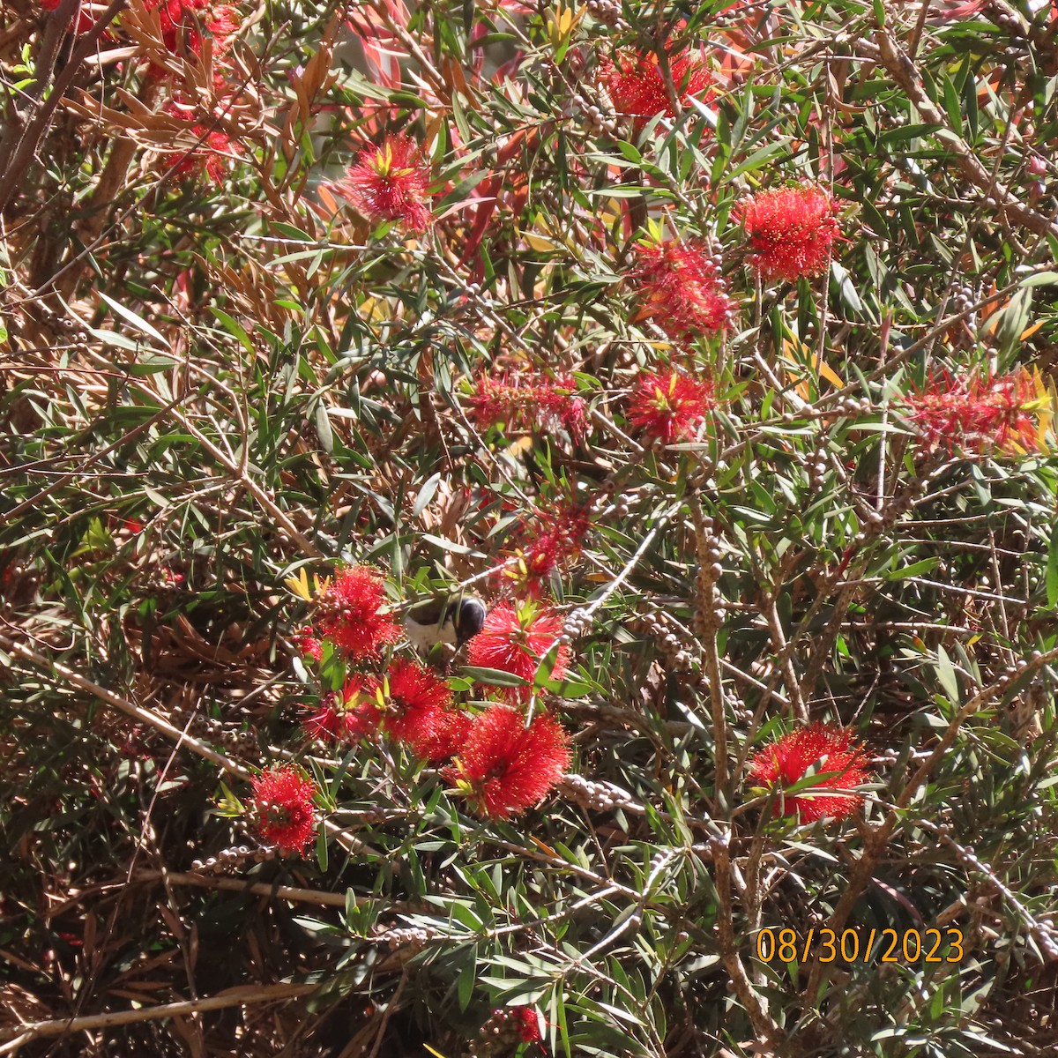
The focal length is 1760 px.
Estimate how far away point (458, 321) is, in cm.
132.4
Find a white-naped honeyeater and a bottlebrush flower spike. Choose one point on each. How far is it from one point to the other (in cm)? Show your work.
White-naped honeyeater: at (444, 622), depth ≈ 124.5 cm
Bottlebrush flower spike: at (979, 412), depth ≈ 105.8 cm
Offset in the image plane ≈ 35.7 cm
Depth offset = 124.5 − 105.8 = 18.7 cm
Straight-line distance = √(offset in the image plane² + depth offset²) = √(35.7² + 18.7²) = 40.3 cm
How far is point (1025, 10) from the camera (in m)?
1.35
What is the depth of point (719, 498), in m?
1.24
